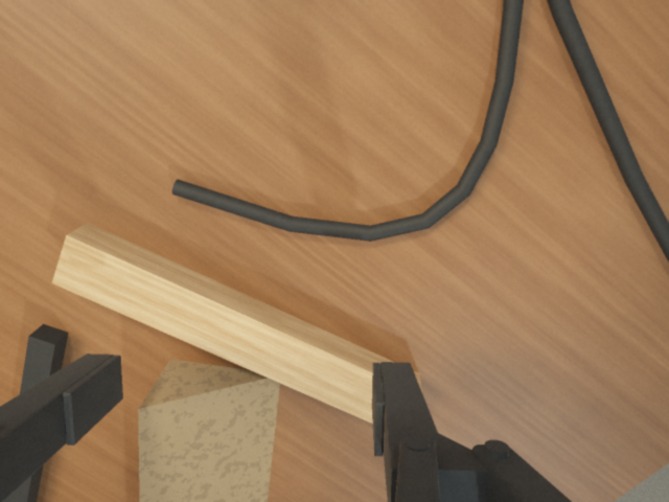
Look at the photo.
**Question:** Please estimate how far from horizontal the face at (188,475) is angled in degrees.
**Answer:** ~35 degrees

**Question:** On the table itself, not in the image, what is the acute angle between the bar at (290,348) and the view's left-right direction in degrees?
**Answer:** ~26 degrees

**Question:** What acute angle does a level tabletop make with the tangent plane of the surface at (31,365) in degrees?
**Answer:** ~0 degrees

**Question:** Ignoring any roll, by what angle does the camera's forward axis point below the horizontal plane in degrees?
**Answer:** ~69 degrees

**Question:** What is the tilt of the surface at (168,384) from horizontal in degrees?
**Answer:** ~90 degrees

